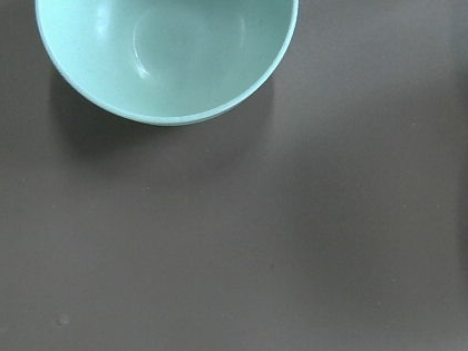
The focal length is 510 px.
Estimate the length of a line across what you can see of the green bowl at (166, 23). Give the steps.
True size ≈ 12.9 cm
Edges: (39, 26), (294, 26)
Size in the image = 294 − 39 = 255 px
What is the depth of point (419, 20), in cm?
32.4
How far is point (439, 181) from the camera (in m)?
0.31
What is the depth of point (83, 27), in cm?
28.8
